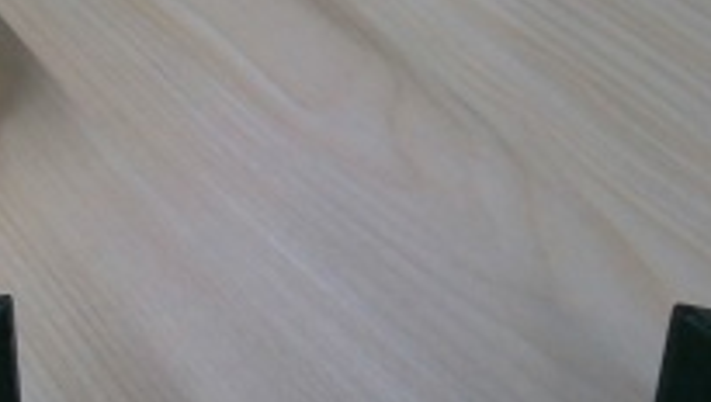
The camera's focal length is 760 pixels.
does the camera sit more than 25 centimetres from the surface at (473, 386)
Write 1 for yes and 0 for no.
0
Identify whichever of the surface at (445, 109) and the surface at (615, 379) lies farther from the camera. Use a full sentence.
As for the surface at (445, 109) and the surface at (615, 379), the farther away is the surface at (445, 109).
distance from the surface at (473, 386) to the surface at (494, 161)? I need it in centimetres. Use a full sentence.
The actual distance between the surface at (473, 386) and the surface at (494, 161) is close to 5.7 centimetres.
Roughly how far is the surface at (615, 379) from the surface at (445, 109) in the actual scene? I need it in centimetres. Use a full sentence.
Between the surface at (615, 379) and the surface at (445, 109), the distance is 7.5 centimetres.
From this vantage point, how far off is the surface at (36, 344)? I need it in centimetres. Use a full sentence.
In camera coordinates, the surface at (36, 344) has a depth of 14.2 centimetres.
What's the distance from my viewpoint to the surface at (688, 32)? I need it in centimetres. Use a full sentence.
The camera sees the surface at (688, 32) at a depth of 21.3 centimetres.
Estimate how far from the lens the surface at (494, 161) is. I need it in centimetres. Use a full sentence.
In camera coordinates, the surface at (494, 161) has a depth of 18.1 centimetres.
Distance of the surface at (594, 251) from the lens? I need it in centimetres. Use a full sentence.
The range from the camera to the surface at (594, 251) is 16.8 centimetres.
